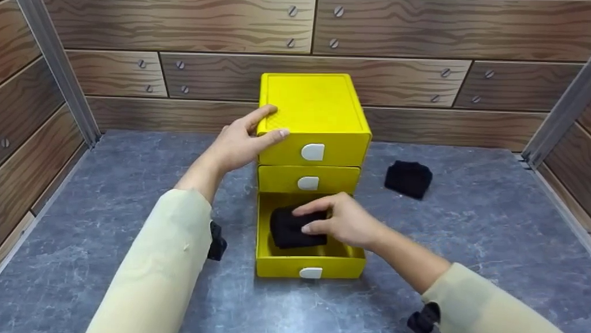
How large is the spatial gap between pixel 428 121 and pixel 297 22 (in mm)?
421

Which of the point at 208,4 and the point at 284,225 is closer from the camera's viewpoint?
the point at 284,225

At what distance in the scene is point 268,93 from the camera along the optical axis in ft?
1.958

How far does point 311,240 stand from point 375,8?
474mm

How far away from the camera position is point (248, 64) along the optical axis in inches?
28.37

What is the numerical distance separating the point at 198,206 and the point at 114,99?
1.904ft

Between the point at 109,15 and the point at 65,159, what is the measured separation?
15.15 inches

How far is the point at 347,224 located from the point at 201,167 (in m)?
0.235

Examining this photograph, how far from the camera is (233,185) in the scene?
72.1 cm

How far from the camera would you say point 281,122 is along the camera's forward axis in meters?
0.541

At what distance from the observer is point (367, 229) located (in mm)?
477

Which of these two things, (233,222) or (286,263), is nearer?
(286,263)

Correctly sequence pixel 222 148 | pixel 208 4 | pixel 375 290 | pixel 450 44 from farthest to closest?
pixel 450 44, pixel 208 4, pixel 375 290, pixel 222 148

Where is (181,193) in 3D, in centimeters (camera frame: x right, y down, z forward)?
(-14.2, 3.4, 38.2)

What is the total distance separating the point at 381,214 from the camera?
69.8cm

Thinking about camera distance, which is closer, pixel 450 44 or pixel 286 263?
pixel 286 263

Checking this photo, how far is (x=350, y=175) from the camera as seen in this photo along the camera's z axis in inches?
23.09

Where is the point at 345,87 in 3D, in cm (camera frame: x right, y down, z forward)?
(9.6, -15.4, 61.9)

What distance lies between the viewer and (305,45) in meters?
0.690

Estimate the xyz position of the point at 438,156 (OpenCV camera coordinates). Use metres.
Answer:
(0.361, -0.027, 0.848)

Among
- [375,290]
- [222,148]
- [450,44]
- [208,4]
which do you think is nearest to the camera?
[222,148]

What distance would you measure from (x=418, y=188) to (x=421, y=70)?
0.268m

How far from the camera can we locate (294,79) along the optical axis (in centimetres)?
63.2
